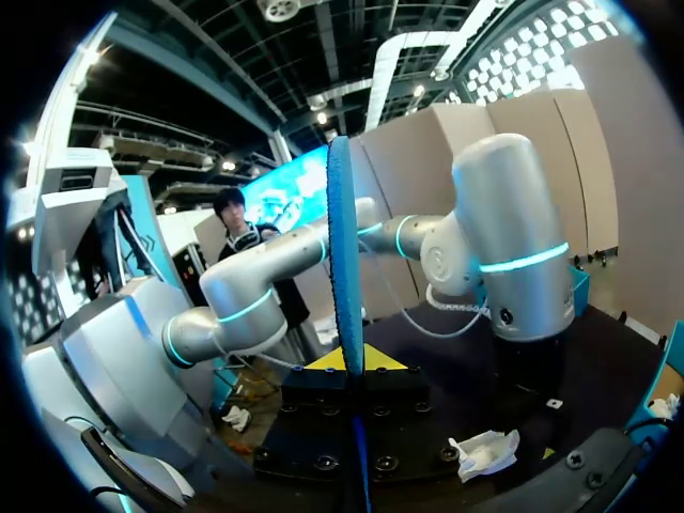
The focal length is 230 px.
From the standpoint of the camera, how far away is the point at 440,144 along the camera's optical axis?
1513 mm

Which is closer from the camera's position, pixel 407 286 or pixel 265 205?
pixel 265 205

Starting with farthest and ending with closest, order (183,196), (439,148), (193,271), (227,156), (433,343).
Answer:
(227,156), (183,196), (193,271), (439,148), (433,343)

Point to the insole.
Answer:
(339, 247)

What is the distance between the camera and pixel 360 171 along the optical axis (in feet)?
6.22

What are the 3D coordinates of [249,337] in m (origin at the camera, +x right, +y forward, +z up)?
(-0.191, 0.353, -0.132)

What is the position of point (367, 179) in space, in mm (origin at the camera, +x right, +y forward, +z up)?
(91, 1904, 746)

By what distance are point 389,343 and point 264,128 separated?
598.2 centimetres

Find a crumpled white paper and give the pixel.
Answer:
(481, 455)

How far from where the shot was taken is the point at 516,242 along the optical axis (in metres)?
0.14

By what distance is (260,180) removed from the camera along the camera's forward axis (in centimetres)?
165.2

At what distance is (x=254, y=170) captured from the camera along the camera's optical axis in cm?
570.1

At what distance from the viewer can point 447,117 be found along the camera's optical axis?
1422 mm

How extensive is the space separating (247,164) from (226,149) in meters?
0.84

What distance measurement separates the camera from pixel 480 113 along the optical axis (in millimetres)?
1529

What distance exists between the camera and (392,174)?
5.946ft

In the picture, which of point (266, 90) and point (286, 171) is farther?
point (266, 90)

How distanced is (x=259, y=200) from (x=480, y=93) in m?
5.78

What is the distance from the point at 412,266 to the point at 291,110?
5.81 m
